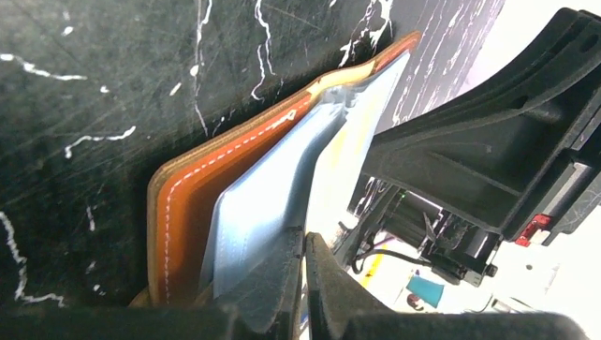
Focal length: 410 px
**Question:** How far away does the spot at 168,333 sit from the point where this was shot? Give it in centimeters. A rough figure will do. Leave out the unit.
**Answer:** 3

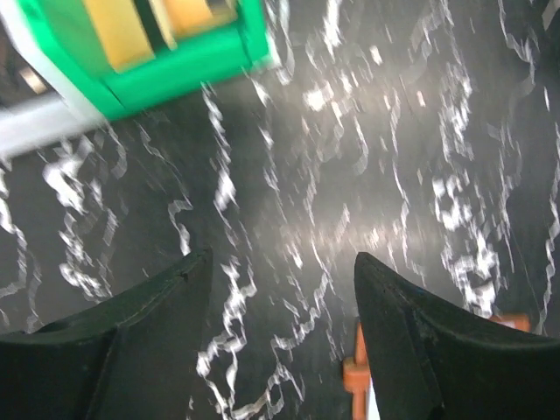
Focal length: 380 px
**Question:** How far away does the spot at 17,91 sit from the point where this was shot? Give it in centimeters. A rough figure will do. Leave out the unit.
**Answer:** 27

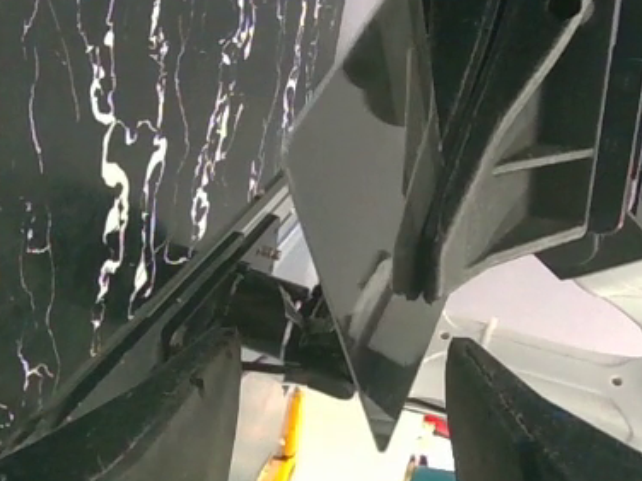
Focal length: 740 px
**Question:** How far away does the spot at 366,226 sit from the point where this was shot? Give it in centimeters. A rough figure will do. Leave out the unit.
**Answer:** 16

